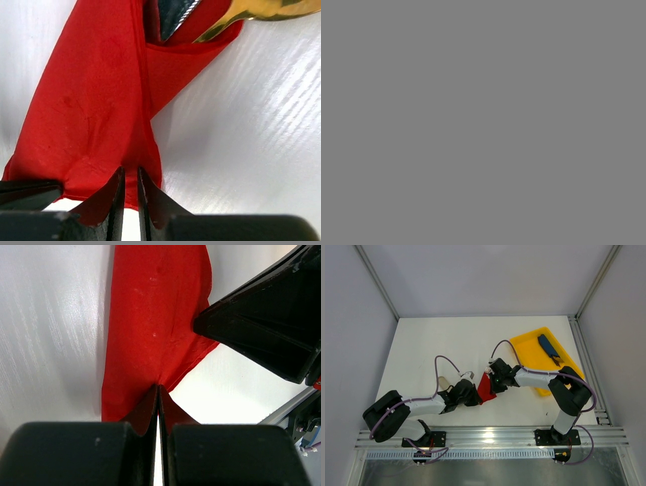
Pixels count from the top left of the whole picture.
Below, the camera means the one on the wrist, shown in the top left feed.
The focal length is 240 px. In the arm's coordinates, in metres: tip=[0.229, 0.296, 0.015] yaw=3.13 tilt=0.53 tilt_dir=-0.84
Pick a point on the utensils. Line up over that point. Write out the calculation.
Utensils: at (254, 11)
Spot straight below the gripper: (129, 173)
Offset right in the picture ≈ 0.052 m
Offset up in the picture ≈ 0.090 m
Picture right, in the arm's axes = (cos(yaw), sin(yaw)) = (cos(3.13), sin(3.13)) = (-1.000, 0.012)
Picture up, in the arm's axes = (-sin(yaw), cos(yaw)) = (-0.012, -1.000)
Move = offset right * picture right + offset up * picture up = 0.052 * (-1.000, 0.012) + 0.090 * (-0.012, -1.000) = (-0.053, -0.089) m
Target = tip + move = (0.229, 0.296) + (-0.053, -0.089) = (0.176, 0.207) m
Distance to move = sqrt((-0.053)^2 + (-0.089)^2) = 0.104 m
Lined up to begin with (within 0.02 m)? 0.104 >= 0.02, so no
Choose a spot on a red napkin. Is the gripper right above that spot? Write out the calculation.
Red napkin: at (91, 121)
Spot straight below the gripper: (129, 173)
Offset right in the picture ≈ -0.019 m
Offset up in the picture ≈ 0.036 m
Picture right, in the arm's axes = (cos(yaw), sin(yaw)) = (cos(3.13), sin(3.13)) = (-1.000, 0.012)
Picture up, in the arm's axes = (-sin(yaw), cos(yaw)) = (-0.012, -1.000)
Move = offset right * picture right + offset up * picture up = -0.019 * (-1.000, 0.012) + 0.036 * (-0.012, -1.000) = (0.019, -0.036) m
Target = tip + move = (0.229, 0.296) + (0.019, -0.036) = (0.248, 0.260) m
Distance to move = sqrt(0.019^2 + (-0.036)^2) = 0.041 m
Lined up (within 0.02 m)? 0.041 >= 0.02, so no
